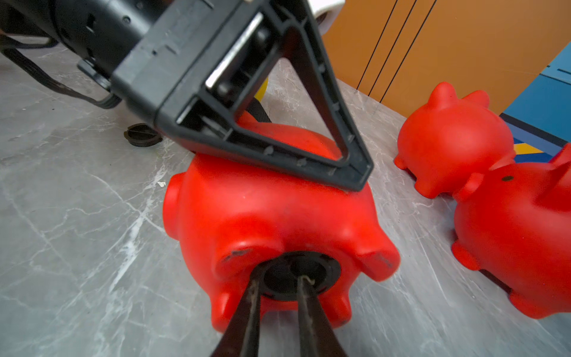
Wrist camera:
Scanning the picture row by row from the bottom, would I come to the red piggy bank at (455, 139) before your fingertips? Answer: No.
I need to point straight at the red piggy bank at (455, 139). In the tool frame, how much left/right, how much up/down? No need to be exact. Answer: To line the gripper up with the red piggy bank at (455, 139) in its own frame, it should move 195 millimetres right and 21 millimetres up.
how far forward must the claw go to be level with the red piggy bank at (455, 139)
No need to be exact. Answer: The red piggy bank at (455, 139) is 155 millimetres ahead.
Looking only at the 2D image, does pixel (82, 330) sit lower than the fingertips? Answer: Yes.
